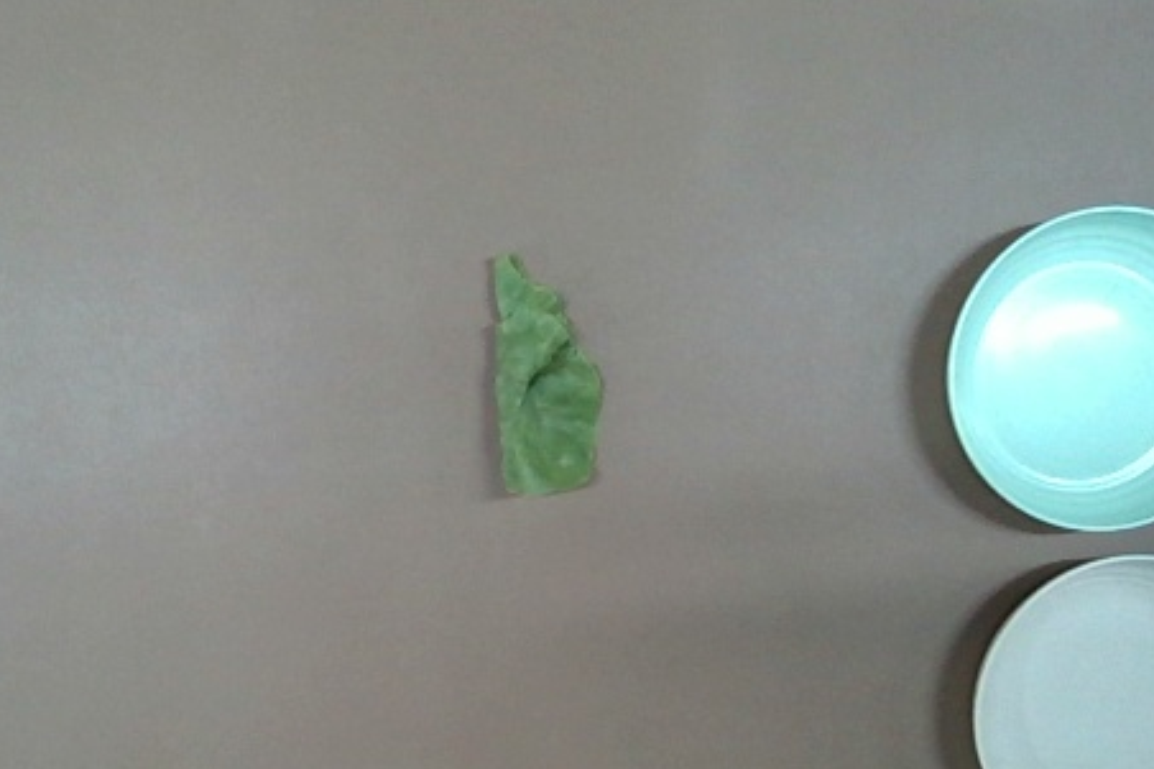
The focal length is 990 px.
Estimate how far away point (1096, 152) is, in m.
0.618
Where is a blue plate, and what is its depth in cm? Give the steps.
Pixel: (1096, 341)
Opposite edges: (1094, 210), (1094, 530)
Size in the image = 530 - 210 = 320 px
True size: about 19.7 cm
Distance = focal length * true size / size in the image = 990 * 19.7 / 320 = 60.9 cm
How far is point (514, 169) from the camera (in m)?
0.614
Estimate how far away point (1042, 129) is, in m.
0.616
